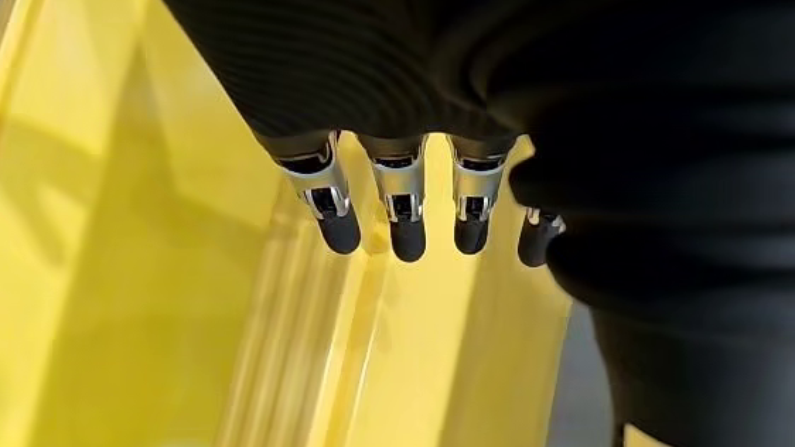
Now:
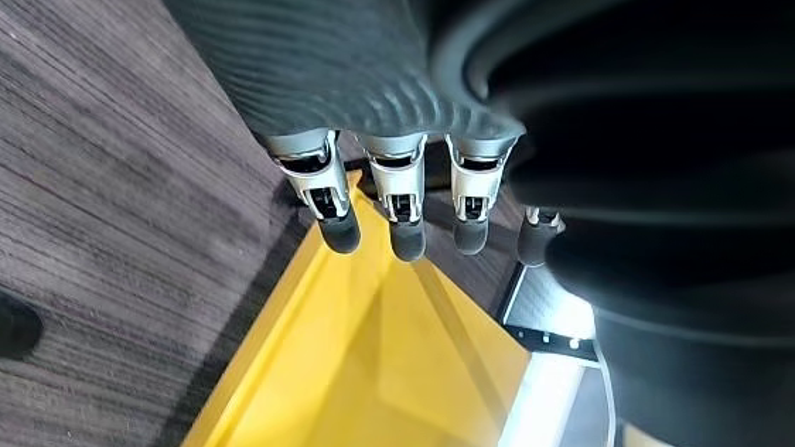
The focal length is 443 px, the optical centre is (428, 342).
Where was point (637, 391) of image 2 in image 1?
on the gripper
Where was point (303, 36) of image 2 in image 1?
on the gripper
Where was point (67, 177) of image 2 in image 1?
out of view
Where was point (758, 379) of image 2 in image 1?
on the gripper
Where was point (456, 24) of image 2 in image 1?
on the gripper
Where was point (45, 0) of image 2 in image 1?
out of view
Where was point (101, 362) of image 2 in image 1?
out of view
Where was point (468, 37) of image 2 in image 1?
on the gripper
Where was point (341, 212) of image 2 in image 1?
on the gripper
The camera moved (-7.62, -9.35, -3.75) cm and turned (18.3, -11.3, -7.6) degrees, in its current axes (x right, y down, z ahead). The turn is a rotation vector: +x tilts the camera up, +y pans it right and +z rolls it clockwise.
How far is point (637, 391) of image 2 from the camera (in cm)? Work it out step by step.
Same point in image 1: it moves with the camera, so can't triangulate
Depth ~ 6.6 cm
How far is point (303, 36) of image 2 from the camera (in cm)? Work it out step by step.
Same point in image 1: it moves with the camera, so can't triangulate
Depth ~ 7.0 cm
